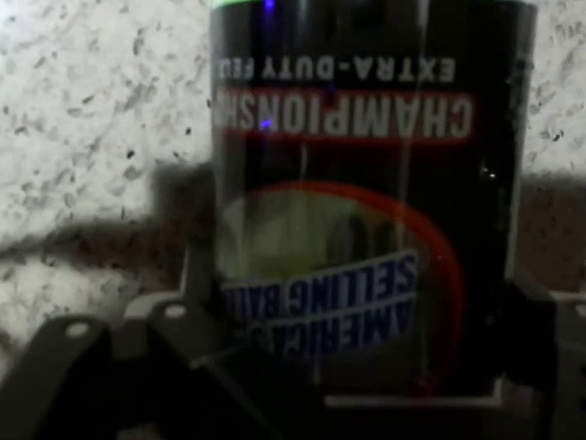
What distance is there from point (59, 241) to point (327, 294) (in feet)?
0.29

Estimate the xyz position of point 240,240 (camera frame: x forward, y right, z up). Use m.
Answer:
(0.127, -0.012, -0.004)

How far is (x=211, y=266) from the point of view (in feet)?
0.46

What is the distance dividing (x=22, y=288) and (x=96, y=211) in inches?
1.22

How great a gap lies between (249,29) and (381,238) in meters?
0.05

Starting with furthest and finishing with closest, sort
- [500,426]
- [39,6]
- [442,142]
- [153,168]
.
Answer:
[153,168] > [39,6] > [442,142] > [500,426]

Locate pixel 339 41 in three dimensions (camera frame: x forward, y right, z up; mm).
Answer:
(112, 9, 34)

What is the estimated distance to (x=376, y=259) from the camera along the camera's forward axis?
0.12m

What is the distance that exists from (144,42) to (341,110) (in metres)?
0.08

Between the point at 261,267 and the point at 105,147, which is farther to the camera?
the point at 105,147

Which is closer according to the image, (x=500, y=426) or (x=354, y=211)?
(x=500, y=426)

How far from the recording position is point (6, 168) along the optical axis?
15.8cm

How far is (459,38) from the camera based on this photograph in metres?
0.12

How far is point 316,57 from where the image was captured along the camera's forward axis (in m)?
0.11

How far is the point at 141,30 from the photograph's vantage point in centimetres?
16.2

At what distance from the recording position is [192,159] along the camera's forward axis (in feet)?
0.58

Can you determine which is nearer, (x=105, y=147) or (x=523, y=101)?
(x=523, y=101)

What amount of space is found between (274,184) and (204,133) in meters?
0.06

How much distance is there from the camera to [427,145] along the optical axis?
117 mm

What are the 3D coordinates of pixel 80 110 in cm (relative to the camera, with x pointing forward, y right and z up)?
(16.1, -6.0, 3.1)

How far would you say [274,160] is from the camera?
11.9 centimetres

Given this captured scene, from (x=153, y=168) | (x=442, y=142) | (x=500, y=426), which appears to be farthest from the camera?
(x=153, y=168)
